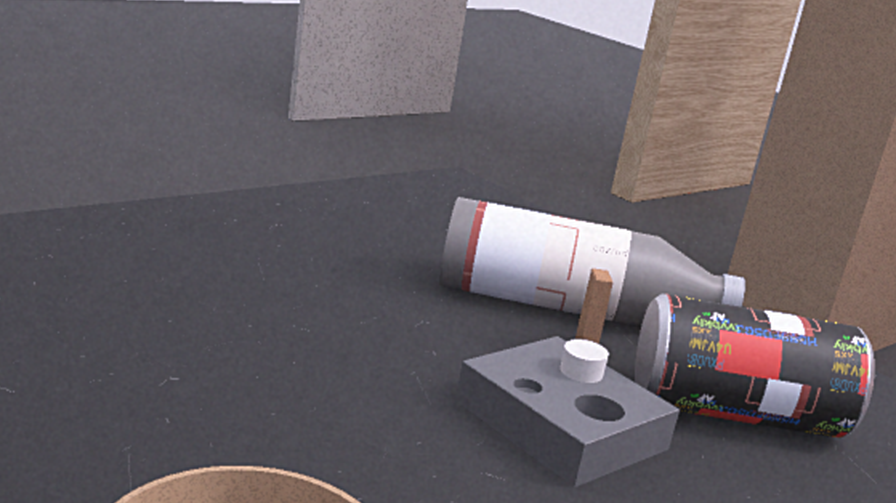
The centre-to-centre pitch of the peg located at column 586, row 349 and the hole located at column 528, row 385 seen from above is 4.1 cm.
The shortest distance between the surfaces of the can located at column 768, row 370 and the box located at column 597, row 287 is 2.3 cm.
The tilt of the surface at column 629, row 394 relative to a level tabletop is 0°.
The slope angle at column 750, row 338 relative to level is 38°.
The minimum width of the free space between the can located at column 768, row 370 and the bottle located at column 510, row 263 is 4.7 cm.
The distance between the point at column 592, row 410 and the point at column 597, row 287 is 9.8 cm.
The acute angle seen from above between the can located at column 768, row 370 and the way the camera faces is 90°.
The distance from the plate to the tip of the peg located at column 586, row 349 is 1.4 cm.
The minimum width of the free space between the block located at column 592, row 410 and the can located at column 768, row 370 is 0.9 cm.
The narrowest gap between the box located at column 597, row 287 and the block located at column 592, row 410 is 3.1 cm.
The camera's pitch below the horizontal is 21°.
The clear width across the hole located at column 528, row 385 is 1.6 cm.
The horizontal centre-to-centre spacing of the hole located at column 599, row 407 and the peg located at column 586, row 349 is 3.9 cm.
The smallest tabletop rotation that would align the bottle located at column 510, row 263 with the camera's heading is 85°.
